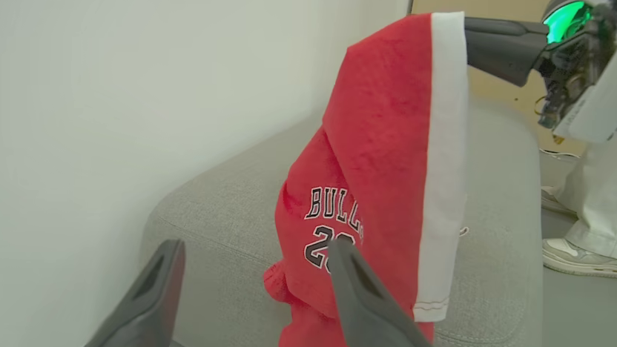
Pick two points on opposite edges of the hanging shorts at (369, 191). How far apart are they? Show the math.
Actual span ≈ 12.5 cm
Opposite edges: (286, 178), (464, 207)
Span in pixels = √((464 − 286)² + (207 − 178)²) = 180 px
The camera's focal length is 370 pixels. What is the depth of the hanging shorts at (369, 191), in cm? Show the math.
Depth = focal length × actual span / span in pixels = 370 × 12.5 / 180 = 25.7 cm
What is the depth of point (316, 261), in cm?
28.2
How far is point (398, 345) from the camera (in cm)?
6.9
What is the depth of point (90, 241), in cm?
60.2
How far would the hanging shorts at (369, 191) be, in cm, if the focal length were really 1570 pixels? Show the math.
Depth = focal length × actual span / span in pixels = 1570 × 12.5 / 180 = 109.0 cm
